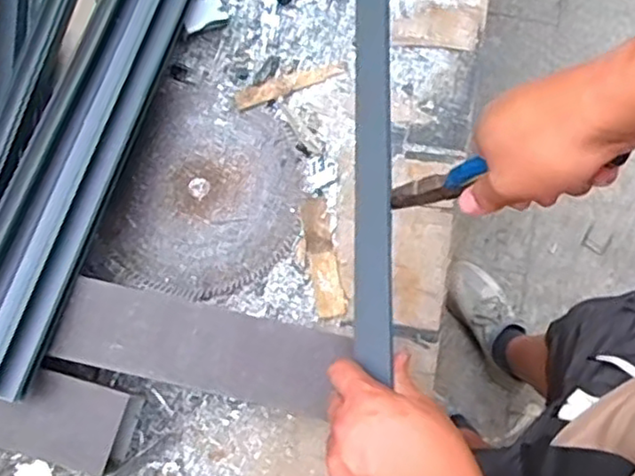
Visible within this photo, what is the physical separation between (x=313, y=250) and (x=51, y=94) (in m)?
0.358

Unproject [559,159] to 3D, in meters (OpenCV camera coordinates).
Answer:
(0.141, -0.046, 0.386)

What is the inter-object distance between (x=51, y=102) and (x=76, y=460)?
40.0cm

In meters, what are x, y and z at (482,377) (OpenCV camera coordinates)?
(0.349, 0.296, 1.410)

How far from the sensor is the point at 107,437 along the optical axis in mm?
651

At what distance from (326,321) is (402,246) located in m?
0.118

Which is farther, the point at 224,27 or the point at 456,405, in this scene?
the point at 456,405

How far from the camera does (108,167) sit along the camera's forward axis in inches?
29.74

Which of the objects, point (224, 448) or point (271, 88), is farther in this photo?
point (271, 88)

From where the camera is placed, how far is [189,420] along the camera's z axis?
2.360 ft

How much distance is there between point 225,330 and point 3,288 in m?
0.235

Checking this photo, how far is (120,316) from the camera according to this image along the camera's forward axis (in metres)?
0.645

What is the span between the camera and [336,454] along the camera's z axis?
48.5 cm

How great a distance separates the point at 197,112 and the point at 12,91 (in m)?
0.216

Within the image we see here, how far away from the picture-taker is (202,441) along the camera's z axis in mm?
715

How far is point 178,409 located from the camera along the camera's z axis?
722 millimetres

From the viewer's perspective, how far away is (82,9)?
0.794m

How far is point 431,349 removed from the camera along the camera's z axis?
2.326ft

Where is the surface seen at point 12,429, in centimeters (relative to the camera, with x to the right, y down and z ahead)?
(-29.1, 18.3, 63.7)

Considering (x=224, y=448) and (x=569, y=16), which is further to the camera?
(x=569, y=16)

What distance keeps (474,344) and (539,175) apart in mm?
1076

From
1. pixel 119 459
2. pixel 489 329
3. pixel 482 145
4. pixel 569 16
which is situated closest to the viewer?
pixel 482 145

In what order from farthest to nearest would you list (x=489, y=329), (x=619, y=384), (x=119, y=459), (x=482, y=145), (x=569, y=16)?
(x=569, y=16) → (x=489, y=329) → (x=119, y=459) → (x=619, y=384) → (x=482, y=145)
